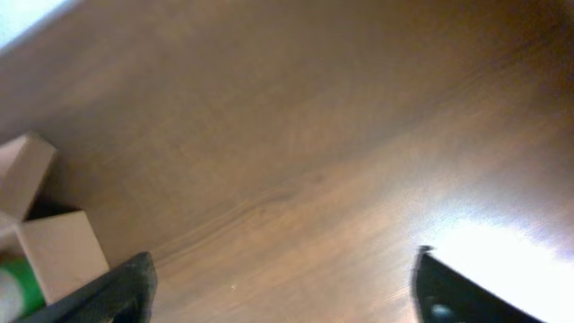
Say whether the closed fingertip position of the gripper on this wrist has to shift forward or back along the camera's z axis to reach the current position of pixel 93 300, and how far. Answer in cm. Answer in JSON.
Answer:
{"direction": "back", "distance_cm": 2.9}

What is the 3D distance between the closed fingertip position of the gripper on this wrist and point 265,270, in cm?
33.5

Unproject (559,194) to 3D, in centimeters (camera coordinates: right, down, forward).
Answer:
(35.3, 4.3, 37.0)

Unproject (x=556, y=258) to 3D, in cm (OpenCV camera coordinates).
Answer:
(34.9, 12.6, 37.0)

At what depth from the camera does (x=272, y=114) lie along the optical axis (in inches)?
16.01

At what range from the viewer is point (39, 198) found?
442mm

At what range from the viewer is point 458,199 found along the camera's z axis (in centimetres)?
38.2

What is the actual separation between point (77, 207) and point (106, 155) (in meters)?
0.091

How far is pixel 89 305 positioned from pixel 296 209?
1.135ft

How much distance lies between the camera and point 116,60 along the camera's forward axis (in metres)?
0.431

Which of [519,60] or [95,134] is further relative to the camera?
[95,134]

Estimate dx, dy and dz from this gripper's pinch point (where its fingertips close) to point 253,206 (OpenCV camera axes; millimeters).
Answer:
(-43, 30, 314)

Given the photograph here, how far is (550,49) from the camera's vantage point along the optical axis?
0.372 m

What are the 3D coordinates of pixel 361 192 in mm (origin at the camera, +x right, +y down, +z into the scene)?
(105, 43, 394)

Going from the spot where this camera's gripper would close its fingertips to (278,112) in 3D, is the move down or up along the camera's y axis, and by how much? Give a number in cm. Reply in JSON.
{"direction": "up", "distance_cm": 10.1}

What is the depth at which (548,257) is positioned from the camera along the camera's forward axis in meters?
0.371

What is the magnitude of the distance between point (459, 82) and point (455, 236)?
20.4cm

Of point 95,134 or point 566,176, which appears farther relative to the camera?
point 95,134

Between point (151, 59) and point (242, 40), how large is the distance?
0.139 m

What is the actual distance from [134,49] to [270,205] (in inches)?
11.99

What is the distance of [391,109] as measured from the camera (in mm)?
391

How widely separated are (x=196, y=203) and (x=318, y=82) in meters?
0.242

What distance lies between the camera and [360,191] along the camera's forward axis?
1.294ft

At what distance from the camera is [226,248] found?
1.353 feet

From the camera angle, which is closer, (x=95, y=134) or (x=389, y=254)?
(x=389, y=254)
